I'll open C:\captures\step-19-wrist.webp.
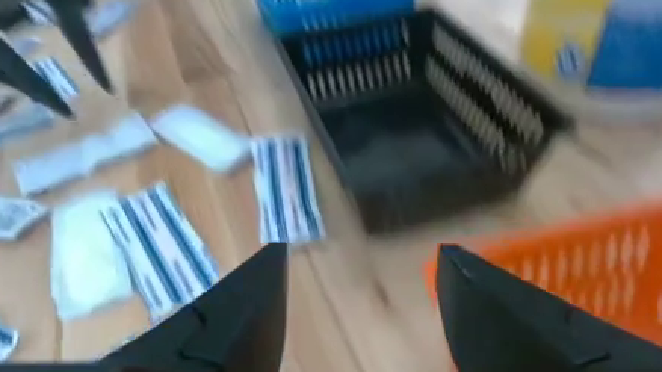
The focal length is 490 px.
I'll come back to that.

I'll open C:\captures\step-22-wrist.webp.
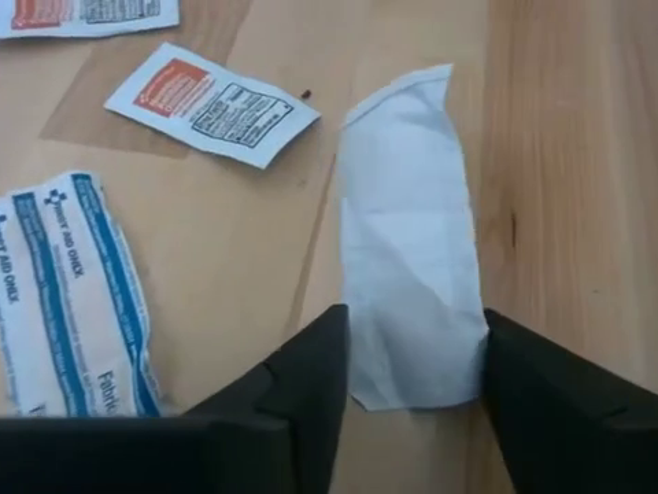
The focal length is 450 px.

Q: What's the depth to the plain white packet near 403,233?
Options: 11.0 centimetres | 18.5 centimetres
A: 11.0 centimetres
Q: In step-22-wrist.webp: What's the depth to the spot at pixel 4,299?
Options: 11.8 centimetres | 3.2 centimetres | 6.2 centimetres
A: 11.8 centimetres
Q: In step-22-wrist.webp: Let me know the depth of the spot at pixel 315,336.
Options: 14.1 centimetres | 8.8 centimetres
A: 8.8 centimetres
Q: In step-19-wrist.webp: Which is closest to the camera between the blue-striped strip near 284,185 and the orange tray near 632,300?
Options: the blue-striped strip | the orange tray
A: the orange tray
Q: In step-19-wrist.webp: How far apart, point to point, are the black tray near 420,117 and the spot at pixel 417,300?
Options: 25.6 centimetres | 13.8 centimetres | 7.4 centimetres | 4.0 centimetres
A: 13.8 centimetres
